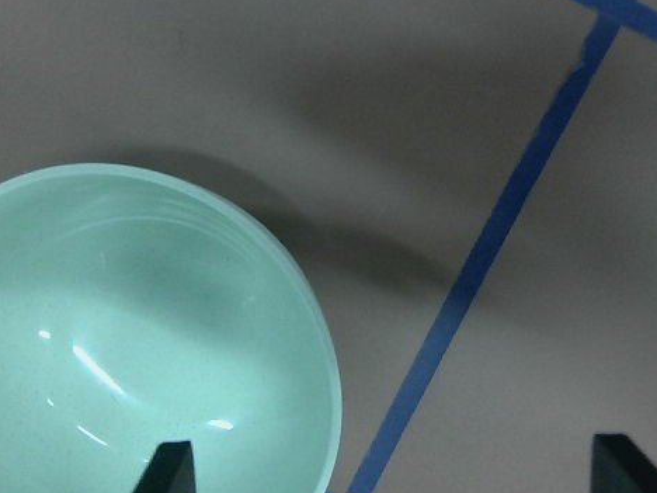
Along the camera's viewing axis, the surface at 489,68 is 24.4 cm out.
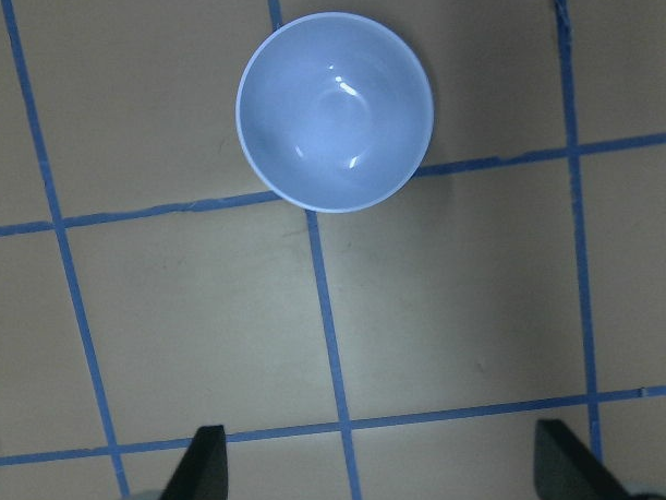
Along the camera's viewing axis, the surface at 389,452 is 50.7 cm out.
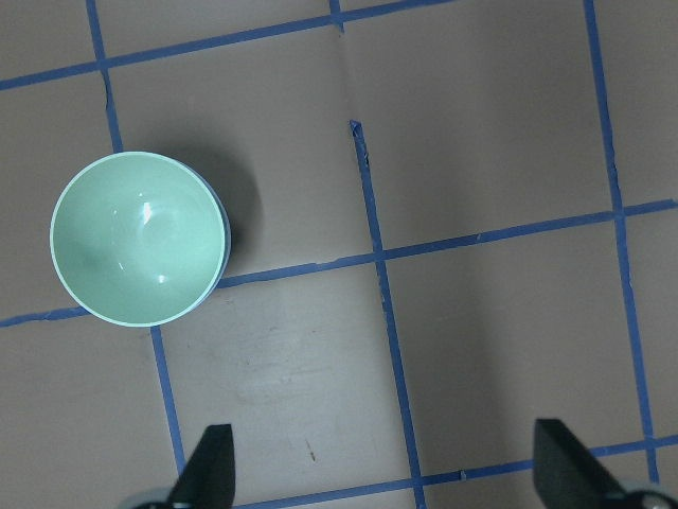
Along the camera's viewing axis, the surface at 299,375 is 50.6 cm out.
